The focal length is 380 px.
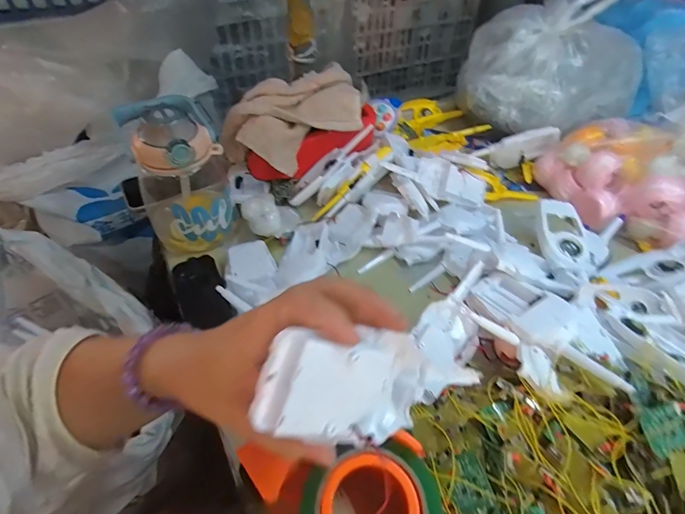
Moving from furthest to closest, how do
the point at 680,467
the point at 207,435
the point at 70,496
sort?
the point at 207,435
the point at 70,496
the point at 680,467

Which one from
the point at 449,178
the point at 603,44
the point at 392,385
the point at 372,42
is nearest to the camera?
the point at 392,385

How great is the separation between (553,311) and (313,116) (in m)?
0.407

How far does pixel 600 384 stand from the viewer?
0.331m

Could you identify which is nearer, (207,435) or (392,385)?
(392,385)

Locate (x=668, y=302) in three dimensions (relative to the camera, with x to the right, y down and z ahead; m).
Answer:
(0.365, 0.051, 0.423)

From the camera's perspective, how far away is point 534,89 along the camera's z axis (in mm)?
639

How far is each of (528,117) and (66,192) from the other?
797 mm

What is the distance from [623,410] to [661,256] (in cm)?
26.8

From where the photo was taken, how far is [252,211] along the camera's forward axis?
0.517 meters

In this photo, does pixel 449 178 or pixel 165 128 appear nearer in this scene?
pixel 165 128

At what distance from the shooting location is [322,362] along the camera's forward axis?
186mm

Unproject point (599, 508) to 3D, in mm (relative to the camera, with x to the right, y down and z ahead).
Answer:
(201, 196, 299)

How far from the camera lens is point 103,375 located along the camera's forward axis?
296 millimetres

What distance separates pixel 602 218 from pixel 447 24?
41.01 inches

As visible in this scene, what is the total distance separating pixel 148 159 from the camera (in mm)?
444

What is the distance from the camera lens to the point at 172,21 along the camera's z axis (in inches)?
25.72

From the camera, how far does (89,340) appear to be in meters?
0.307

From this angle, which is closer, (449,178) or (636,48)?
(449,178)

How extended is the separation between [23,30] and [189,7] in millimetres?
350

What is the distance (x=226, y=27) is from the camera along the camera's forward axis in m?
0.858

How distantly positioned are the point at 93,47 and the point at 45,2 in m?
0.248

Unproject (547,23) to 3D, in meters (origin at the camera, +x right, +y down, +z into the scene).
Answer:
(0.340, -0.388, 0.625)
